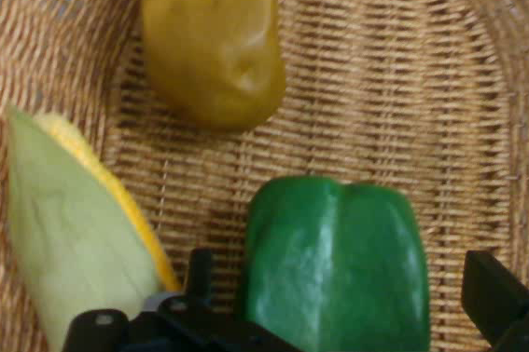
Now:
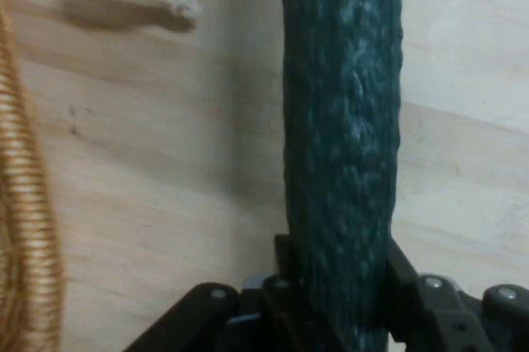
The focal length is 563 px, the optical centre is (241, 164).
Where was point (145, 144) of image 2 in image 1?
out of view
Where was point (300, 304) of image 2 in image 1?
on the gripper
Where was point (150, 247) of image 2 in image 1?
out of view
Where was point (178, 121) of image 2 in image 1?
out of view
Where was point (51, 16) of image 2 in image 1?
out of view
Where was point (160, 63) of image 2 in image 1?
out of view
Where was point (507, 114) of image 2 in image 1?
out of view
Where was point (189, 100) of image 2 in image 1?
out of view
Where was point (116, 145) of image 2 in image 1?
out of view
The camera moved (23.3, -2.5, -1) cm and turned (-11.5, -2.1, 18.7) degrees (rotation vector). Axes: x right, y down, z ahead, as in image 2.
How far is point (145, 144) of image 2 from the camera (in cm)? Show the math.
In image 1: out of view, so can't triangulate
Estimated depth: about 24.4 cm
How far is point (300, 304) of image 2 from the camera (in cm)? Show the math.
In image 1: it moves with the camera, so can't triangulate
Estimated depth: about 12.3 cm
